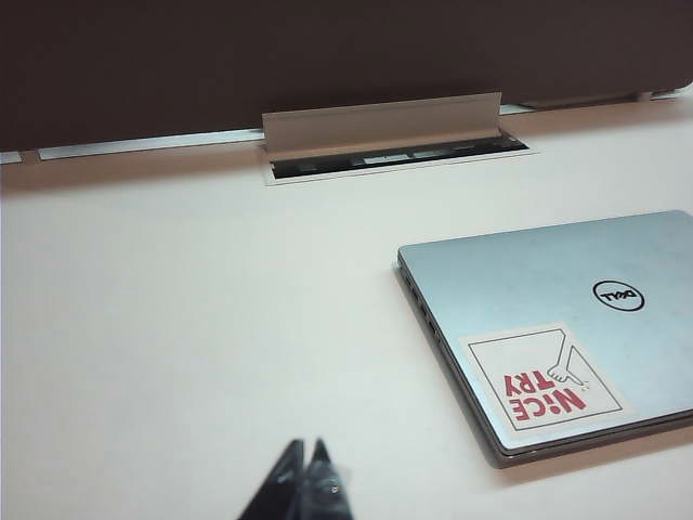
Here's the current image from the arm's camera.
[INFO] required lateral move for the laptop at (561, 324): Right
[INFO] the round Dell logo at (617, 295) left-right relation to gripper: Right
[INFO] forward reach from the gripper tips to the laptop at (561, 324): 25 cm
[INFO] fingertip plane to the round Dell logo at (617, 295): 29 cm
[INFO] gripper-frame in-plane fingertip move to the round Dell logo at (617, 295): Right 23 cm, down 15 cm
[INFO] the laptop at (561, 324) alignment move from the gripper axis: Right 17 cm, down 15 cm
